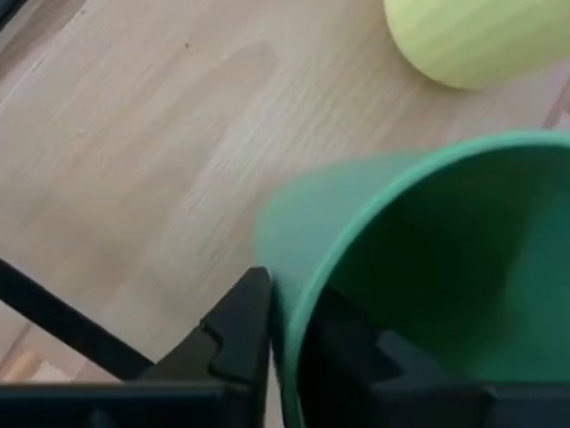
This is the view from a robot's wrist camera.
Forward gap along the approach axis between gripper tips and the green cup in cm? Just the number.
3.0
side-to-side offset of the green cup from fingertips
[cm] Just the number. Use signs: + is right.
6.9
